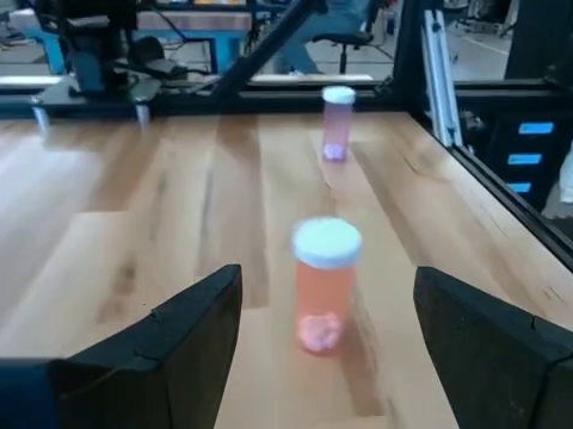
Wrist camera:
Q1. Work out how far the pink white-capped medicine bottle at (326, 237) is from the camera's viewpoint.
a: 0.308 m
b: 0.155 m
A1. b

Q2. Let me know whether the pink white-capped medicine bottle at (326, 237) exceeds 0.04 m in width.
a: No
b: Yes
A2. a

